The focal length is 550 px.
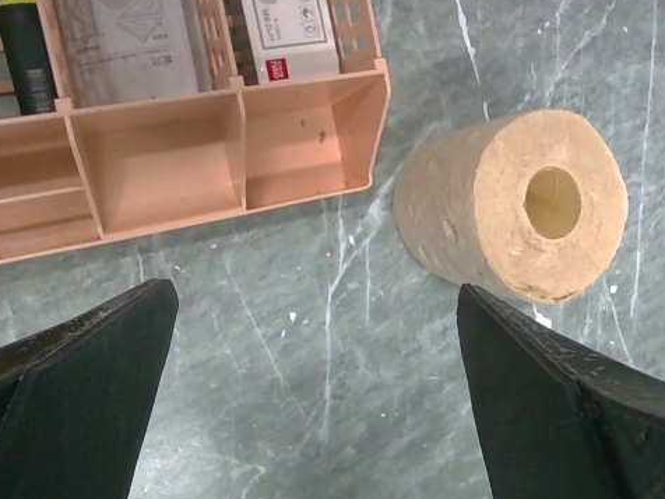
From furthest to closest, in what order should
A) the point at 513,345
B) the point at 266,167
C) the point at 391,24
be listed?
1. the point at 391,24
2. the point at 266,167
3. the point at 513,345

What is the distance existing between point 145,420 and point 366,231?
273mm

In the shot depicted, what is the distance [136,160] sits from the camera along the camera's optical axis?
312 millimetres

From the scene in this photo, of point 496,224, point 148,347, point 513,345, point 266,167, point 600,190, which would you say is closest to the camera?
point 513,345

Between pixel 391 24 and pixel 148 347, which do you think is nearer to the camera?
pixel 148 347

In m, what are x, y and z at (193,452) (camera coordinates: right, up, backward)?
(-0.091, -0.132, -0.359)

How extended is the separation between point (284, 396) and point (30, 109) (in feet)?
0.778

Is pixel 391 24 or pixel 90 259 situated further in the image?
pixel 391 24

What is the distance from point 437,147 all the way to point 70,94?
0.725 feet

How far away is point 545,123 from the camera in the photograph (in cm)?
31.0

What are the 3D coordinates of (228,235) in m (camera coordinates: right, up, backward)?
(-0.068, 0.009, -0.359)

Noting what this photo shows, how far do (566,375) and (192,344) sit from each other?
30.2cm

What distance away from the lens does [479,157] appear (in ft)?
0.975

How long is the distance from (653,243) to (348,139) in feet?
1.020

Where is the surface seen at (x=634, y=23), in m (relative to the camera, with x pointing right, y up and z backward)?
(0.265, 0.198, -0.467)

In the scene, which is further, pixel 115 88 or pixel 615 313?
pixel 615 313

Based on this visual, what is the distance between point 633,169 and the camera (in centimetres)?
47.3

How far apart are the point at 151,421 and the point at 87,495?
0.264m

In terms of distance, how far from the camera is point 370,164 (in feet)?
1.105

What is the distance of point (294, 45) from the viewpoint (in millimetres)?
325

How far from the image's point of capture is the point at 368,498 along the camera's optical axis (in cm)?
40.3

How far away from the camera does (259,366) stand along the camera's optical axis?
371mm

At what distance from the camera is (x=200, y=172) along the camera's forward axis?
0.324 m
